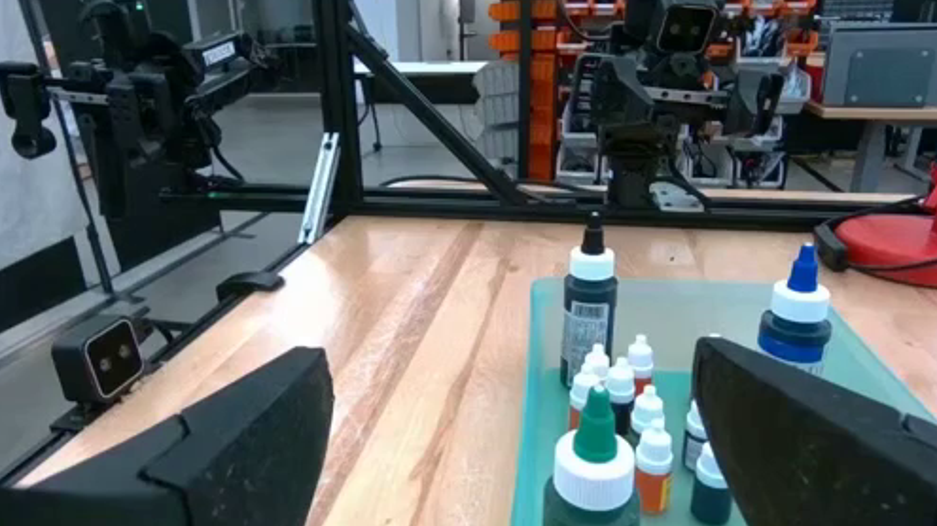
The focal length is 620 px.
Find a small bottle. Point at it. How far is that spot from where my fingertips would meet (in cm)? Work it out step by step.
Where the fingertips would meet: pixel (513, 361), depth ≈ 10.9 cm
Small bottle: pixel (654, 453), depth ≈ 29.6 cm
Forward = object depth - fingertip depth = 29.6 - 10.9 = 18.7 cm
Right of the fingertips ≈ 8.6 cm
Down from the fingertips ≈ 7.6 cm
Straight-line distance = sqrt(forward^2 + right^2 + down^2) = sqrt(18.7^2 + 8.6^2 + 7.6^2) = 21.9 cm
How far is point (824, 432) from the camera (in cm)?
7.4
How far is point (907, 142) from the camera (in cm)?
307.1
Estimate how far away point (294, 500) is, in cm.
8.5
